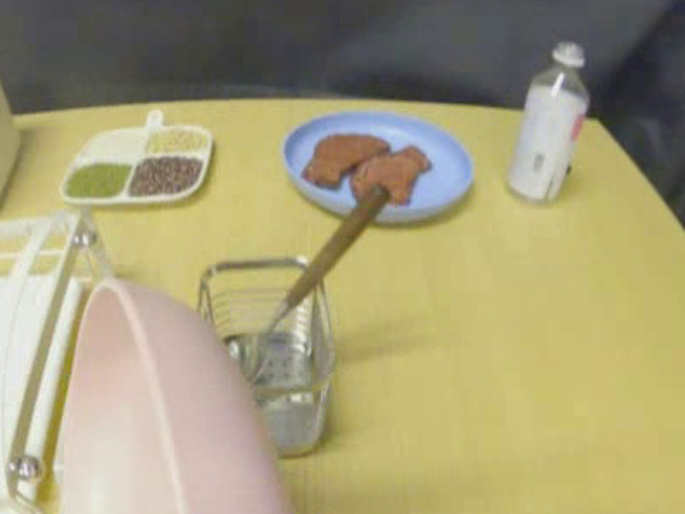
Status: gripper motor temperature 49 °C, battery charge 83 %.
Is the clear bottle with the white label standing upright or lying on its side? Standing upright
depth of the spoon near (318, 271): By my estimate, the spoon near (318, 271) is 12.8 in from the camera.
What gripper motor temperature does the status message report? The gripper motor temperature is 49 °C.
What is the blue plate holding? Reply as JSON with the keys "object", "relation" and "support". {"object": "two reddish-brown pieces that look like meat", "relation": "on", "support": "blue plate"}
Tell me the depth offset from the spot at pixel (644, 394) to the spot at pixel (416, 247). How much farther the spot at pixel (416, 247) is than the spot at pixel (644, 394) from the camera: 4.1 in.
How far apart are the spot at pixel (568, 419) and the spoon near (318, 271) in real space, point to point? The distance from the spot at pixel (568, 419) to the spoon near (318, 271) is 8.9 in.
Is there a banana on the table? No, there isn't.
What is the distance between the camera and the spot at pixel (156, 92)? The distance from the camera to the spot at pixel (156, 92) comes out to 32.2 in.
